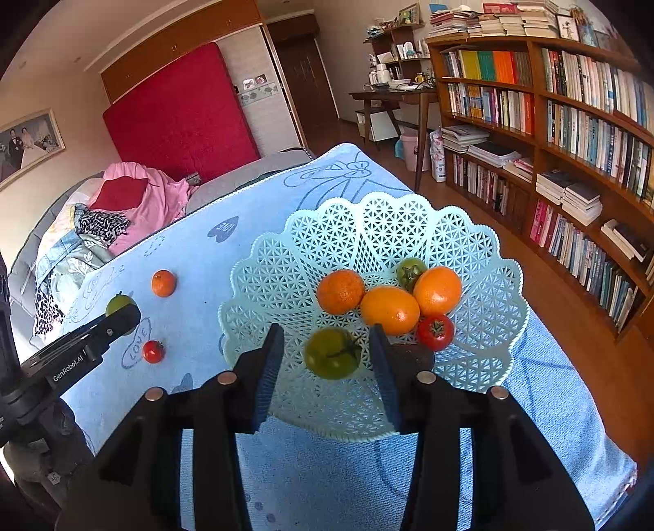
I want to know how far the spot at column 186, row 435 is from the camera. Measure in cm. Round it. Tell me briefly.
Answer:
Approximately 16 centimetres.
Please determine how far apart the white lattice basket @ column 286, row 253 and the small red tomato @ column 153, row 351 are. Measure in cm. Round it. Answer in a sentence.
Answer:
I get 19 centimetres.
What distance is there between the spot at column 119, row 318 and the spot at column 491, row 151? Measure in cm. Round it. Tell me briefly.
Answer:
Around 168 centimetres, point to point.
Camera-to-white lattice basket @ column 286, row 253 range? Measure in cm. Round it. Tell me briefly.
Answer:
Roughly 24 centimetres.
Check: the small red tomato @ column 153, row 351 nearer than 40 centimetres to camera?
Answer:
Yep.
